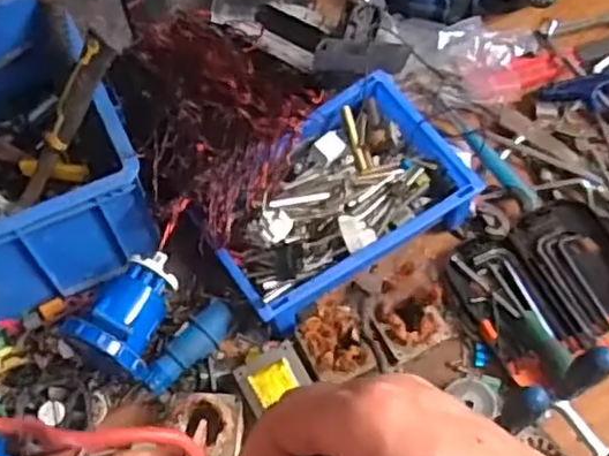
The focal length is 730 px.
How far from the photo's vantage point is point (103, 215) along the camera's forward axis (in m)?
0.83

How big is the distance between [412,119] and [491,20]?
0.28 meters

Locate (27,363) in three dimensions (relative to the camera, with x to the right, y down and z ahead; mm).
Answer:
(-333, 164, 865)

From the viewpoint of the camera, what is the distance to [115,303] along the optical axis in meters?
0.82

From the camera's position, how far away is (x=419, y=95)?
3.359 feet

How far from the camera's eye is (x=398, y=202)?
89.1 centimetres

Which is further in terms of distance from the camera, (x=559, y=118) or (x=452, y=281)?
(x=559, y=118)

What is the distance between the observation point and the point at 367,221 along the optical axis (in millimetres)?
882

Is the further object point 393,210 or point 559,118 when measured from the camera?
point 559,118

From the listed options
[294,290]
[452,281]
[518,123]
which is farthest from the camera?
[518,123]

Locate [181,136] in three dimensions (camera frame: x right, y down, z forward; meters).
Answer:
(-0.137, -0.099, 0.824)

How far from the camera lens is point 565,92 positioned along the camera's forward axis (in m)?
1.03

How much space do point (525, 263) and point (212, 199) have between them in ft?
1.28

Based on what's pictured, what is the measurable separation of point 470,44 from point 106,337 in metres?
0.64

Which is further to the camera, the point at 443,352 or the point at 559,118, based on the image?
the point at 559,118

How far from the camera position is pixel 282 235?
2.812 feet

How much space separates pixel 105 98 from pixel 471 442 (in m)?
0.73

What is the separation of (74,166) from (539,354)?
1.978 ft

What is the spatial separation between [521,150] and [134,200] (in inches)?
20.48

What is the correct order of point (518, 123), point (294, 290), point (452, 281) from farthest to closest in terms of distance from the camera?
1. point (518, 123)
2. point (452, 281)
3. point (294, 290)

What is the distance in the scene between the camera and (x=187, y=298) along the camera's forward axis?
919 millimetres

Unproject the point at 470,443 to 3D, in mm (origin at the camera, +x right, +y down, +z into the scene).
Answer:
(48, 64, 211)

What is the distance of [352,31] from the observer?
0.99 m
